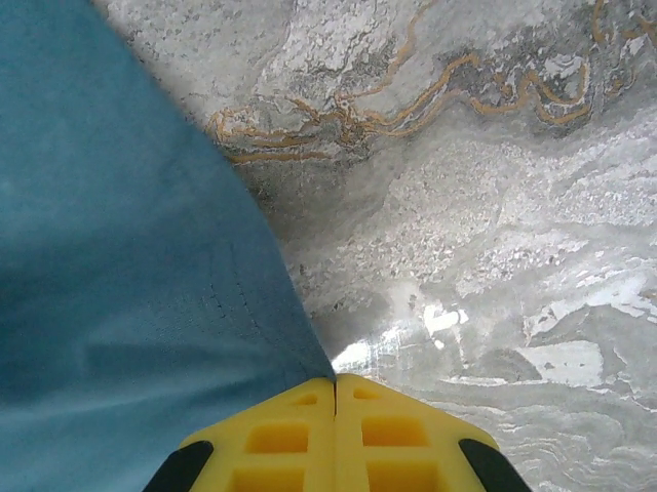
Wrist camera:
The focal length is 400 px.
Operator: The point at column 275, row 275 from the point at column 565, row 272, distance? In inches, please. Reply in plain English.
Robot: Close to 4.0 in.
Operator: From the camera, how far is the point at column 589, row 147? In inches, please. Reply in plain English.
Robot: Depth: 5.1 in.
Operator: Give me the depth of the point at column 275, row 275. In inches, please. Reply in plain English.
Robot: Somewhere near 5.3 in.
Operator: What's the range from the camera to the point at column 476, row 100? In inches, please. Reply in plain English.
Robot: That's 4.9 in.
Operator: How far off is the point at column 565, row 272 from whoever took this picture? In inches, please. Reply in plain English.
Robot: Maybe 5.5 in.
